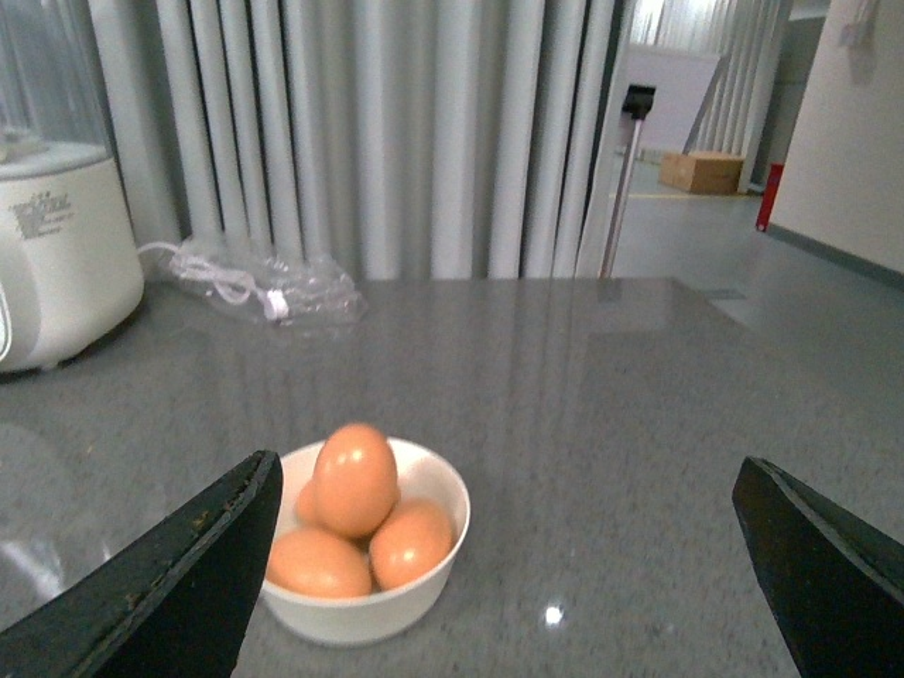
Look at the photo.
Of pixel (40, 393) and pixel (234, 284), pixel (234, 284) is higher.
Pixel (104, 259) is 0.087m above the work surface.
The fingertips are 0.186m off the work surface.
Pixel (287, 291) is 0.032m above the work surface.
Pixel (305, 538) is 0.042m above the work surface.
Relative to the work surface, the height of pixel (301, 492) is 0.033m.
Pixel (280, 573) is 0.036m above the work surface.
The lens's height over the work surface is 0.250m.
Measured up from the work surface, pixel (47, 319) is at 0.057m.
